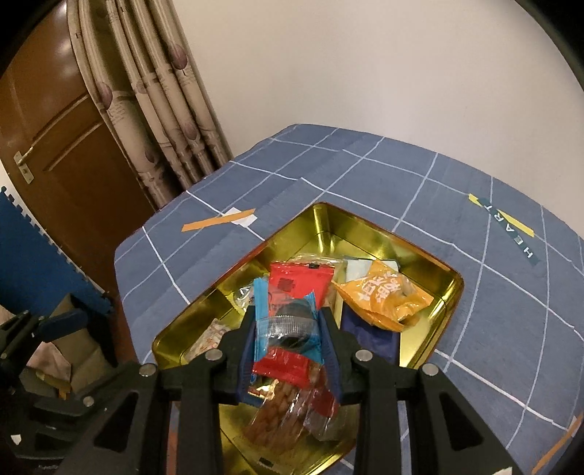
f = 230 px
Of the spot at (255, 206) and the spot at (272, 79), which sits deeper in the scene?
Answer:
the spot at (272, 79)
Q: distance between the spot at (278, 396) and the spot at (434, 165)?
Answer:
42.3 cm
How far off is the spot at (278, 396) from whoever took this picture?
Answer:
14.9 cm
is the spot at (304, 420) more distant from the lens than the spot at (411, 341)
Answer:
no
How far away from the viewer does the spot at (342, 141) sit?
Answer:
43.1 cm
